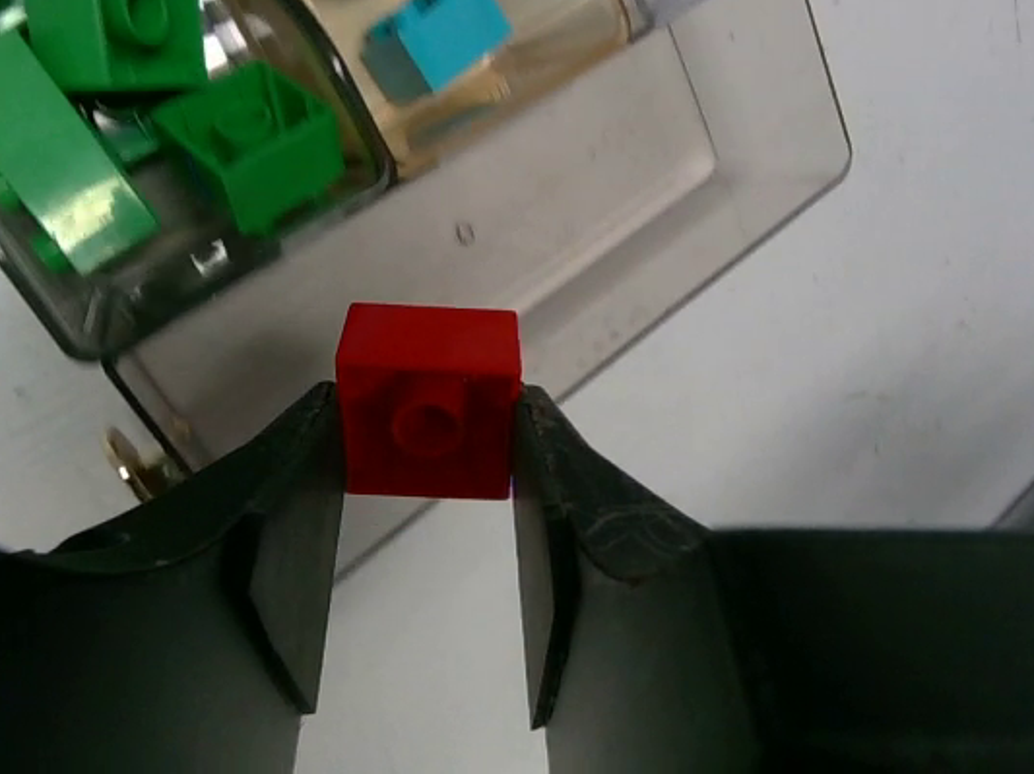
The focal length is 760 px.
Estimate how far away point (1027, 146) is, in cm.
39.8
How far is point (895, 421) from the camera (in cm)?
38.0
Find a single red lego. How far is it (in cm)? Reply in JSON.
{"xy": [429, 398], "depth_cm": 13.2}
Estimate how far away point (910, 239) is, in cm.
36.6
